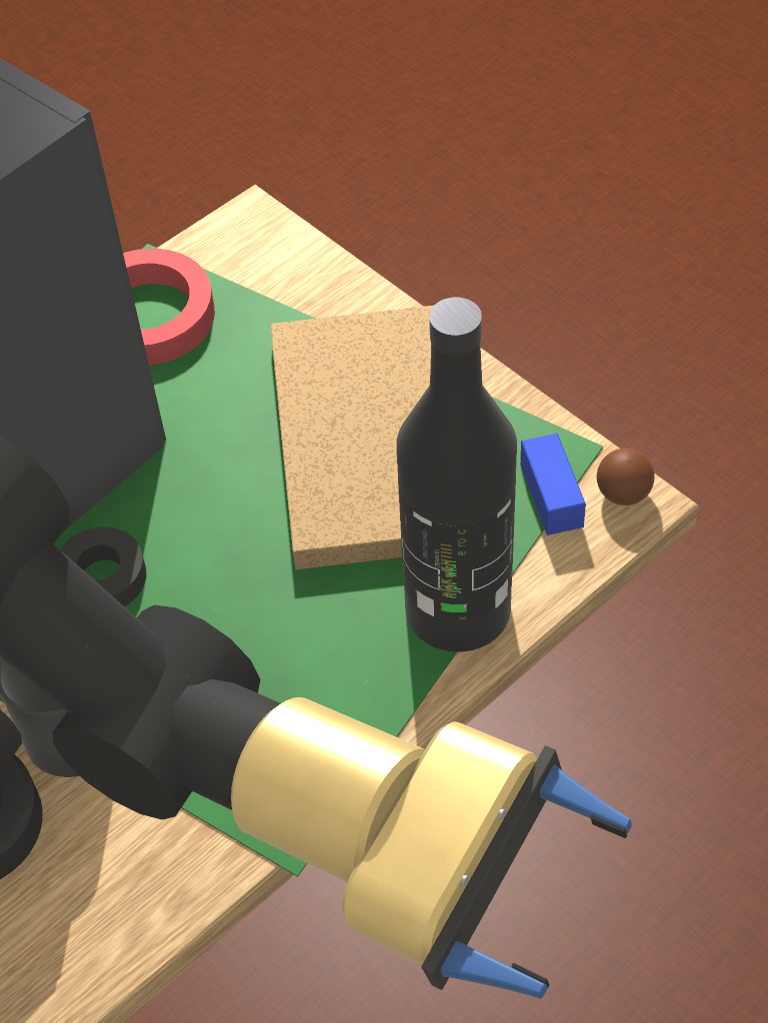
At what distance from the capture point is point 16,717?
3.466 ft

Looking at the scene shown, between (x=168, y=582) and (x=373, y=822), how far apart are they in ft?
1.685

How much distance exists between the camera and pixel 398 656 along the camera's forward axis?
1.153 metres

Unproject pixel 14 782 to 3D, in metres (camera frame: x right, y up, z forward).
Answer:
(-0.242, -0.177, 1.068)

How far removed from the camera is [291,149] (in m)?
2.804

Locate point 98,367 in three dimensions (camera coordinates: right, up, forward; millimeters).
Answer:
(-203, 103, 1160)

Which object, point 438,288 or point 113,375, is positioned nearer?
point 113,375

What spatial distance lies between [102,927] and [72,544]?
29.2 cm

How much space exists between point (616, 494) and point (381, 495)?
0.568 ft

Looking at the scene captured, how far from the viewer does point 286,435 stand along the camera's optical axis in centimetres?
124.9

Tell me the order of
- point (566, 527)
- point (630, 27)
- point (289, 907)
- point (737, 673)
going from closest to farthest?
point (566, 527), point (289, 907), point (737, 673), point (630, 27)

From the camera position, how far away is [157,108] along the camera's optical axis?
288.4cm

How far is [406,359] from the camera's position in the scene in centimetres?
129.1

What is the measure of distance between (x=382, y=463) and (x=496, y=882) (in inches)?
21.61

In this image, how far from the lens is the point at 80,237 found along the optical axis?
3.520ft

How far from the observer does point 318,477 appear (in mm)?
1223

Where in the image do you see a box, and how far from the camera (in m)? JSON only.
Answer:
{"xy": [347, 428], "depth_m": 1.251}

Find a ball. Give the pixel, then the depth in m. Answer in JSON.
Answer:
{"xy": [625, 477], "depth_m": 1.195}

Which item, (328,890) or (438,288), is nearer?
(328,890)
